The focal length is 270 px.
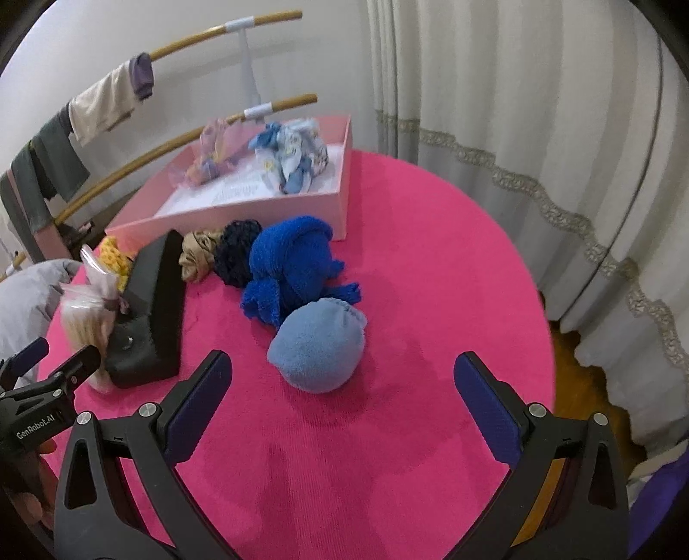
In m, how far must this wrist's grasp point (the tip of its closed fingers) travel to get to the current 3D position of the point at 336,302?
0.026

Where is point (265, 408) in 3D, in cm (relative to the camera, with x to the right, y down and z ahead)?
(-4.5, 7.8, 14.3)

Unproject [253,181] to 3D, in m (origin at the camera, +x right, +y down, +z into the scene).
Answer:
(-0.115, -0.128, 0.321)

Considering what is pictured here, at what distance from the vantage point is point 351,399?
14.3cm

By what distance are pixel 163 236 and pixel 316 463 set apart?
224mm

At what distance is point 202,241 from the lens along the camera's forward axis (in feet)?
0.668

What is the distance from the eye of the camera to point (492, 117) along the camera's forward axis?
2.541ft

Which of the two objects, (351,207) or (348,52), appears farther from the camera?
(348,52)

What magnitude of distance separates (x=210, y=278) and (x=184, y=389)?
15.5cm

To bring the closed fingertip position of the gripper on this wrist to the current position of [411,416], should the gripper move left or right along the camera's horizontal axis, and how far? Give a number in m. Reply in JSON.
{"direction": "right", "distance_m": 0.038}

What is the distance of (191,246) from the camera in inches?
7.78

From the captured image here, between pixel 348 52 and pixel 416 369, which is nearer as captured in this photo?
pixel 416 369

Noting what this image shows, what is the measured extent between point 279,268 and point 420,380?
0.106 m

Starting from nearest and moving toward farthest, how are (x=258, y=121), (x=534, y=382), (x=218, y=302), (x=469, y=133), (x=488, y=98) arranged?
(x=534, y=382) < (x=218, y=302) < (x=488, y=98) < (x=469, y=133) < (x=258, y=121)

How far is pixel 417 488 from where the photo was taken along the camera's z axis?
0.343 feet

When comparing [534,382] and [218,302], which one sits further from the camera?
[218,302]

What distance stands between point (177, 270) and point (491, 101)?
112.6cm

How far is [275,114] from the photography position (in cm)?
133.7

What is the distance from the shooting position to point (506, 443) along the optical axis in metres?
0.061

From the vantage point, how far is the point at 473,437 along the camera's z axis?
0.117 metres

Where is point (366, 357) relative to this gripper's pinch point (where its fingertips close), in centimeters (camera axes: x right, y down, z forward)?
(1.5, 1.2, 3.0)

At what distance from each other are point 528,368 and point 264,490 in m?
0.178

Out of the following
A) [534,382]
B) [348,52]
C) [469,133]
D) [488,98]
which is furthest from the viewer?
[348,52]

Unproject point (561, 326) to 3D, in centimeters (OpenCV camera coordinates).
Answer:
(88.8, 19.1, 78.3)

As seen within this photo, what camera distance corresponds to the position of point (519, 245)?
3.028 feet

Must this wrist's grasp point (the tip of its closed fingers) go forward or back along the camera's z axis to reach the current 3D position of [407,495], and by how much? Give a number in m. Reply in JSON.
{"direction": "back", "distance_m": 0.026}

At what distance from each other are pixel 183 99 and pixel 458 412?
1.653 metres
